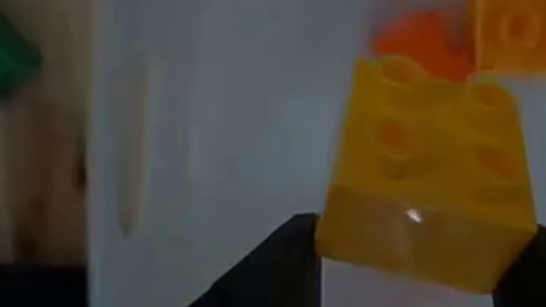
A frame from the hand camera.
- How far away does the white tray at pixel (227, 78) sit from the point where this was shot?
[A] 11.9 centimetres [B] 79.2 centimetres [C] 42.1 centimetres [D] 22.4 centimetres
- D
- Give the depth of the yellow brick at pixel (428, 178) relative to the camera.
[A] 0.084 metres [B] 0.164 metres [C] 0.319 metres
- A
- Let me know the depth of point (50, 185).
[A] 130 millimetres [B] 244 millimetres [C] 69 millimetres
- B
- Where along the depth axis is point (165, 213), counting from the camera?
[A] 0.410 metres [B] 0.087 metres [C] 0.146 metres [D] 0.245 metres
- D
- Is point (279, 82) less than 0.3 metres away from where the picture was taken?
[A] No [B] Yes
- B
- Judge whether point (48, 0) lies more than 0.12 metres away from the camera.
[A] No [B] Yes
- B
